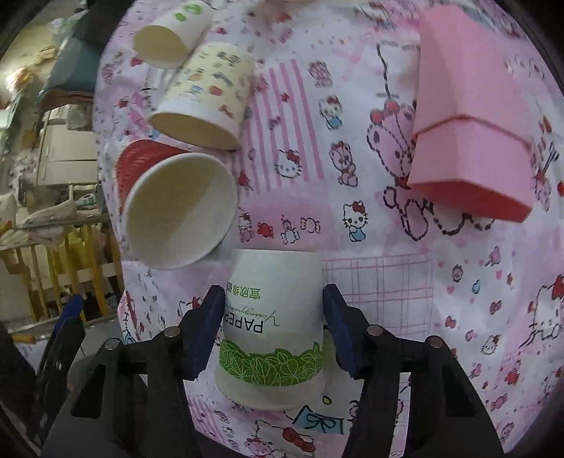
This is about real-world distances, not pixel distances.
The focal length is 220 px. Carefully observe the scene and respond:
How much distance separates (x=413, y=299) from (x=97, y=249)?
5.988 ft

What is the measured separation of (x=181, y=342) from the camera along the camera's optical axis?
0.247 ft

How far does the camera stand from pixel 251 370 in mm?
98

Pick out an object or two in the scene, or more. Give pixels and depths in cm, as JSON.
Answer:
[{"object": "white paper cup", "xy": [271, 328], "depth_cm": 9.9}]

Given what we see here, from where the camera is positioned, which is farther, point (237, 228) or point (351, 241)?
point (237, 228)

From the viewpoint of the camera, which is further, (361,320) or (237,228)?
(237,228)

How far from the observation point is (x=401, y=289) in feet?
0.368

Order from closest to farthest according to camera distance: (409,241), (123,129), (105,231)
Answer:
(409,241) → (123,129) → (105,231)

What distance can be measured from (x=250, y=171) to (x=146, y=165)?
7.6 cm

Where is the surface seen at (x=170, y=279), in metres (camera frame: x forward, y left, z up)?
(0.221, 0.115, -0.051)

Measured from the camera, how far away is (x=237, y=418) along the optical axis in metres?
0.181

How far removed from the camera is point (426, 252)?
0.341 ft

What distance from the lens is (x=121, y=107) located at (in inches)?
9.97

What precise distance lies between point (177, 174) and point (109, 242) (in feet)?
6.259

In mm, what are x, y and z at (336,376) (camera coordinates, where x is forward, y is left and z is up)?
(128, -46, -103)

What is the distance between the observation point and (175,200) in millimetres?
141

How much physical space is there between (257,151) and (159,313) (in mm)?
226

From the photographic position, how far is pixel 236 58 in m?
0.114
